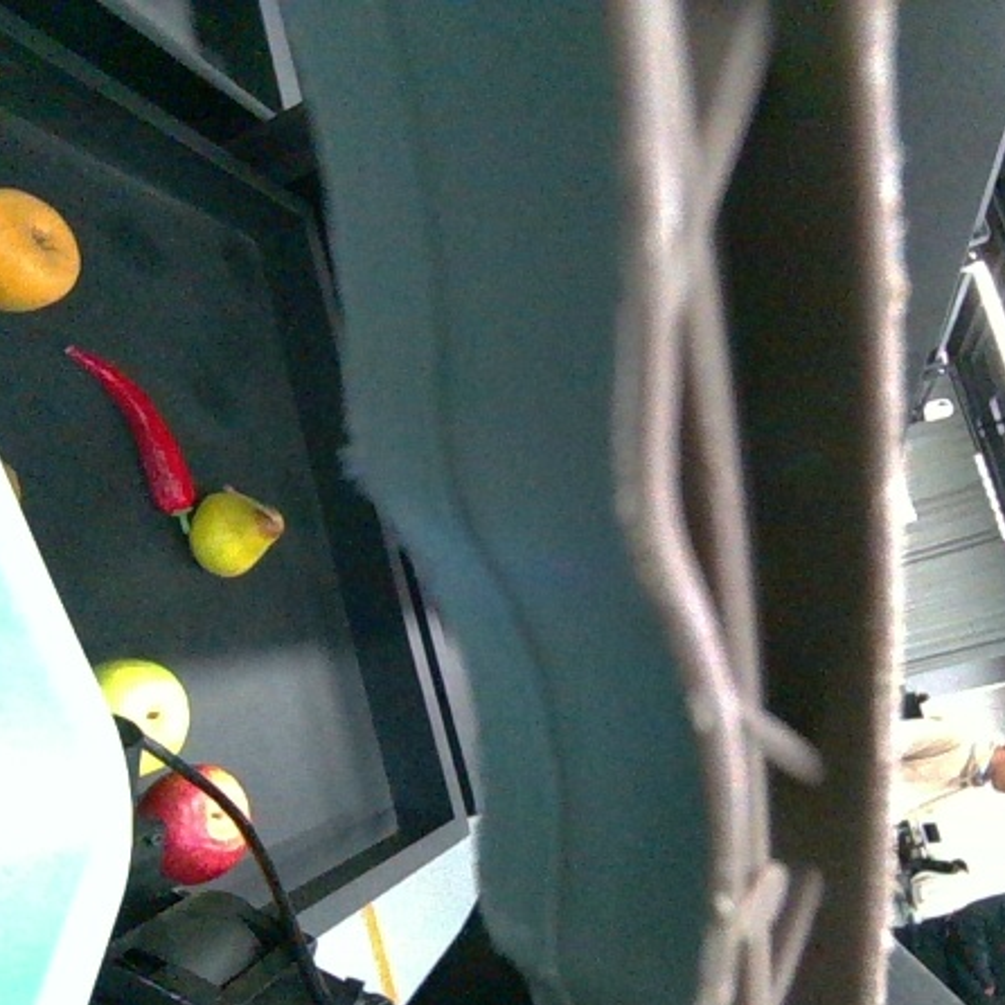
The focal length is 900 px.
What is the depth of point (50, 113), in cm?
70.2
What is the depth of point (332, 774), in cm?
82.9
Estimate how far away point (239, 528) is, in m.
0.728
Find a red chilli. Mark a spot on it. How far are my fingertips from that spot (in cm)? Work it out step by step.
Where the fingertips would meet: pixel (628, 739), depth: about 10.2 cm
Red chilli: pixel (163, 458), depth: about 70.8 cm
Forward = object depth - fingertip depth = 70.8 - 10.2 = 60.6 cm
Right of the fingertips: about -31.5 cm
Down from the fingertips: about -9.4 cm
Distance = sqrt(forward^2 + right^2 + down^2) = sqrt(60.6^2 + (-31.5)^2 + (-9.4)^2) = 68.9 cm
